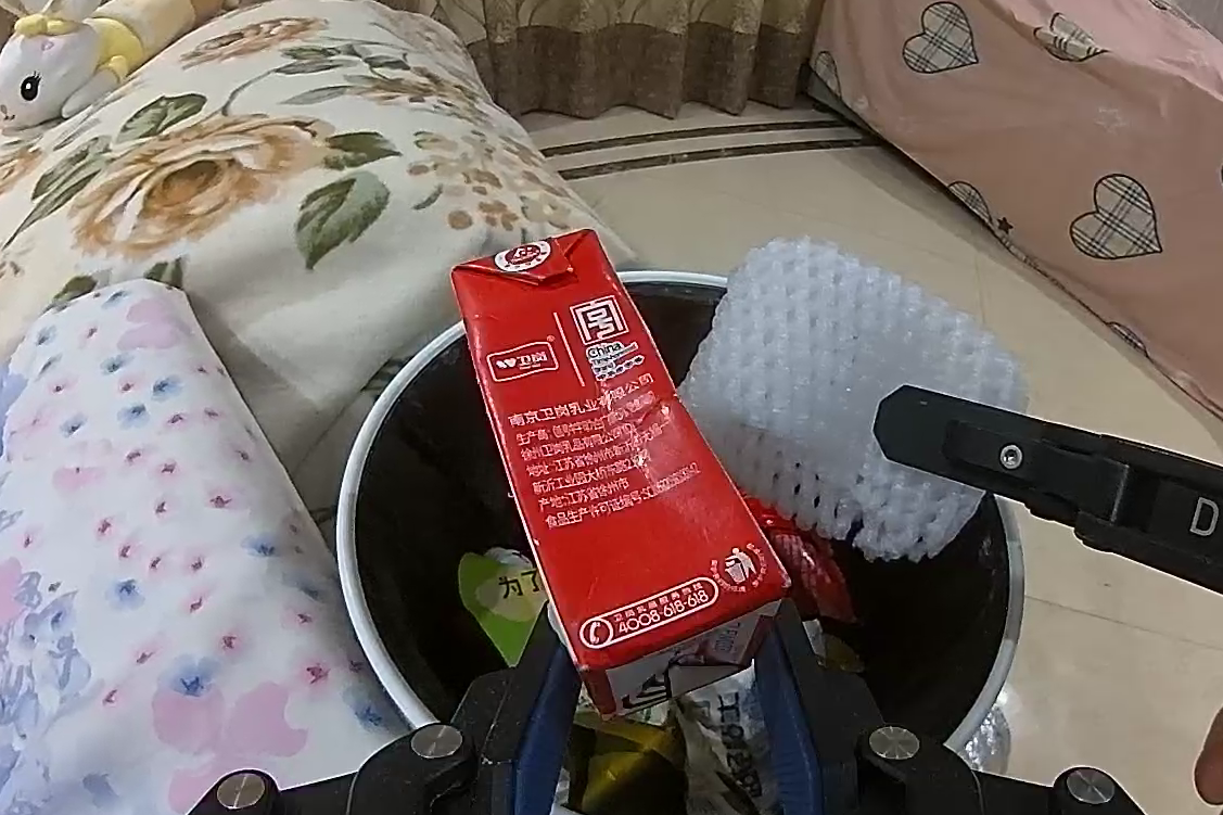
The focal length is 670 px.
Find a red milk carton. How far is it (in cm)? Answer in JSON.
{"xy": [667, 585], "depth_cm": 8.9}
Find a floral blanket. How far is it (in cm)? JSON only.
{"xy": [300, 129], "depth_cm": 35.6}
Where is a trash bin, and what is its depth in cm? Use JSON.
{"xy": [425, 486], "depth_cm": 20.3}
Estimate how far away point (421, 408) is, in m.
0.201
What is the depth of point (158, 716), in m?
0.146
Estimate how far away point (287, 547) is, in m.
0.205
